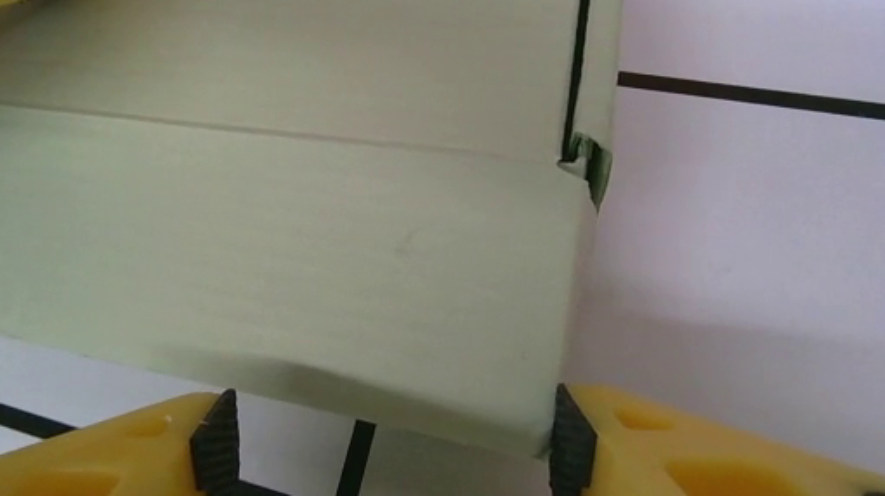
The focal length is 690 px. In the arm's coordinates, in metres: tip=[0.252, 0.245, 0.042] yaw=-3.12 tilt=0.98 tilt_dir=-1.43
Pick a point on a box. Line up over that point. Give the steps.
Box: at (292, 158)
Spot straight below the gripper: (389, 426)
Error right in the image ≈ -0.014 m
Error up in the image ≈ 0.040 m
Image right, in the arm's axes = (cos(yaw), sin(yaw)) = (cos(-3.12), sin(-3.12)) = (-1.000, -0.022)
Image up, in the arm's axes = (-sin(yaw), cos(yaw)) = (0.022, -1.000)
Move = error right × image right + error up × image up = -0.014 × (-1.000, -0.022) + 0.040 × (0.022, -1.000) = (0.015, -0.040) m
Goal = tip + move = (0.252, 0.245) + (0.015, -0.040) = (0.267, 0.205) m
Length of the move = √(0.015² + (-0.040)²) = 0.043 m
Lined up to begin with (within 0.02 m)? 0.043 ≥ 0.02, so no
